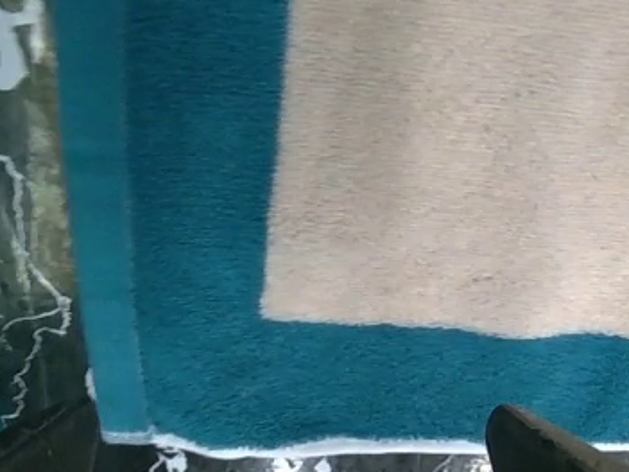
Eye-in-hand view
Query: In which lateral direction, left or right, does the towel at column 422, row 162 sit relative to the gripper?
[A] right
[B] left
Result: A
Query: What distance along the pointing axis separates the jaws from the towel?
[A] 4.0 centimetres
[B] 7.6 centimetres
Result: B
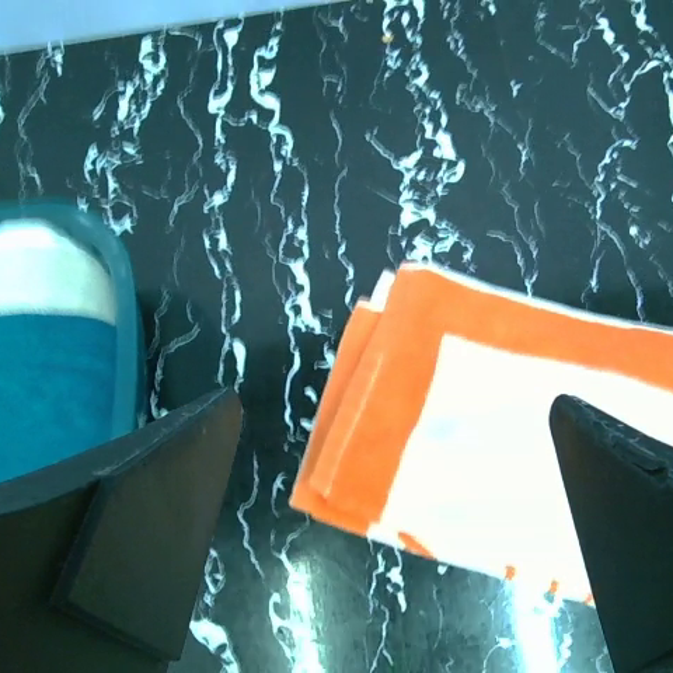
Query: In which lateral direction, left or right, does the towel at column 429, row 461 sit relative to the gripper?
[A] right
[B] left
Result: A
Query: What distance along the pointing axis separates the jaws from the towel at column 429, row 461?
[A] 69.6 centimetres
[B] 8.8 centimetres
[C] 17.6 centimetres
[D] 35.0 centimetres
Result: B
